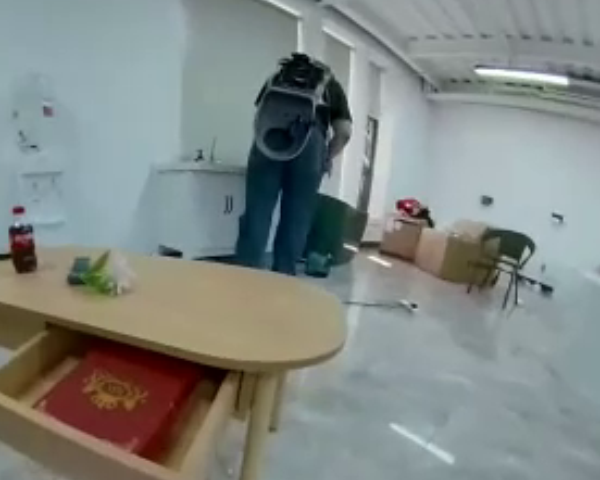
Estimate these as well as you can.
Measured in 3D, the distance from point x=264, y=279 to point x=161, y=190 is 72.8 inches.
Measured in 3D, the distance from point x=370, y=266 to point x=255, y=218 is 82.3 inches.
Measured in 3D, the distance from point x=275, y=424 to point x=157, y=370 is 23.9 inches.
